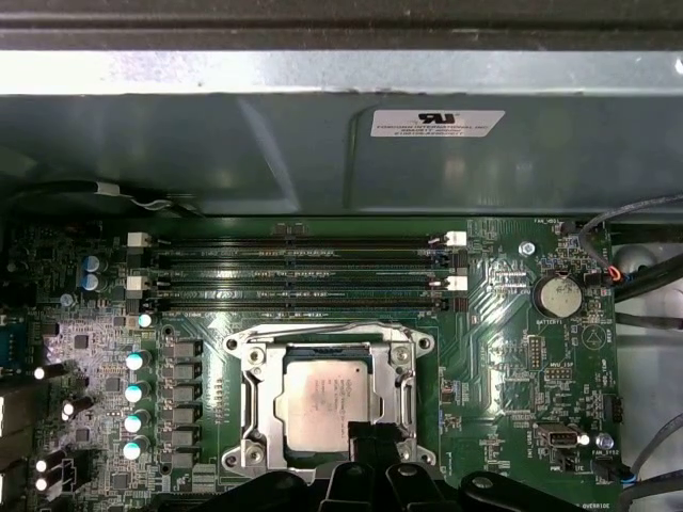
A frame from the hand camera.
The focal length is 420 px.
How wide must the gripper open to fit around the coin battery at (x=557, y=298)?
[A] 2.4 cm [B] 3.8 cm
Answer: A
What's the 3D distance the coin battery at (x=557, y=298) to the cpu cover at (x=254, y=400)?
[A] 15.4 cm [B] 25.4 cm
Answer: A
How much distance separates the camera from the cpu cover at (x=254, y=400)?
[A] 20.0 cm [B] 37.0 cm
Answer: A
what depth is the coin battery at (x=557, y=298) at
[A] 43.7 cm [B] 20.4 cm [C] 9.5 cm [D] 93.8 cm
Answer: B
